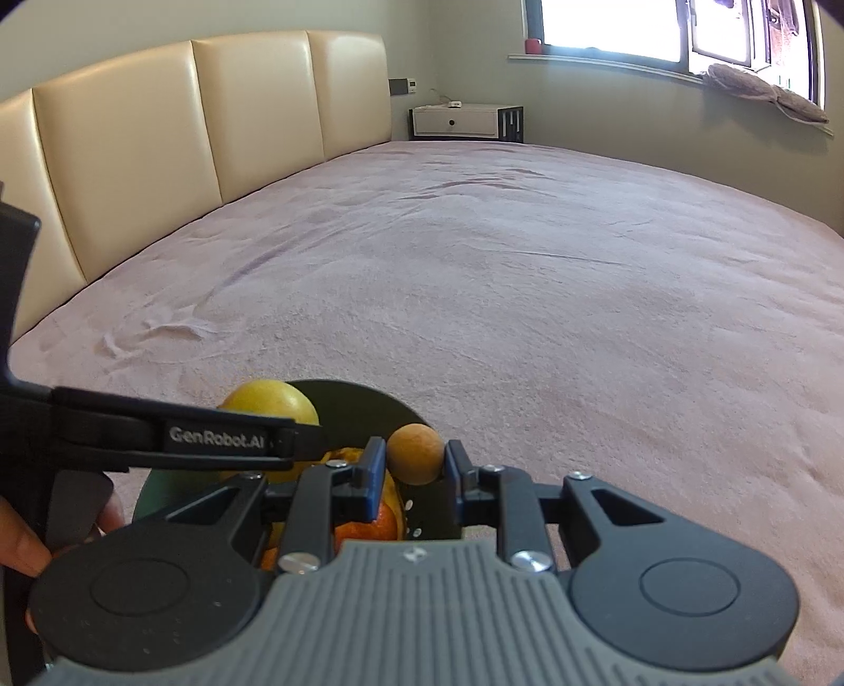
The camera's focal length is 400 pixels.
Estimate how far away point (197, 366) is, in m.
0.411
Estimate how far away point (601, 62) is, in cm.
145.9
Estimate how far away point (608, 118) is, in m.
1.624
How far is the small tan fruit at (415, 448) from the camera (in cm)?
14.8
